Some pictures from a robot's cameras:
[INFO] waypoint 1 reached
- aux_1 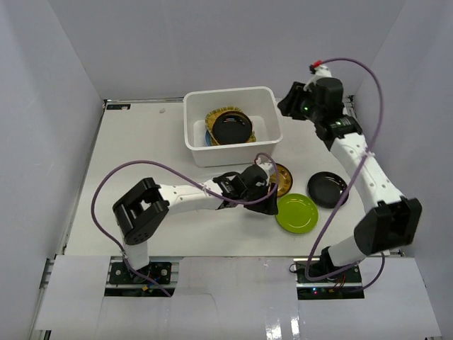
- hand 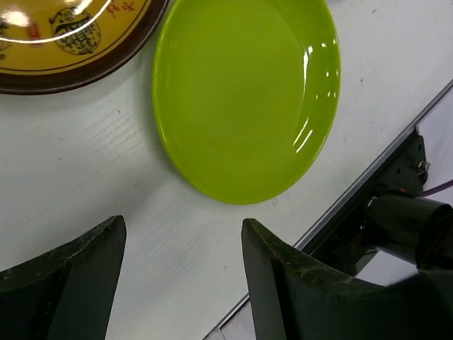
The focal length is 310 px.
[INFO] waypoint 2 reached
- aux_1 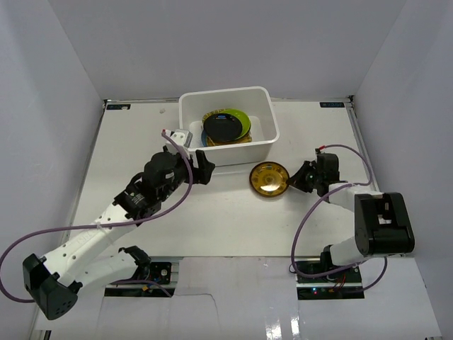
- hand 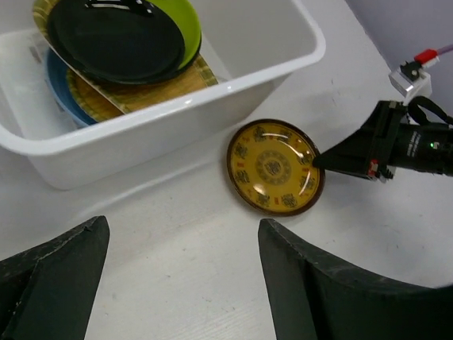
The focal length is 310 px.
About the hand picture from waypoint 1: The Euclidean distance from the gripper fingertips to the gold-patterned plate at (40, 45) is 0.105 m.
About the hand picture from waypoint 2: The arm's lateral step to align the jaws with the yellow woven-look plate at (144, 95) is 0.052 m left.
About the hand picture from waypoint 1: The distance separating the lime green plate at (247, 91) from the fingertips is 0.110 m.
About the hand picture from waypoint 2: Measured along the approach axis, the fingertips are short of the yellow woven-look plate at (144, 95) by 0.225 m.
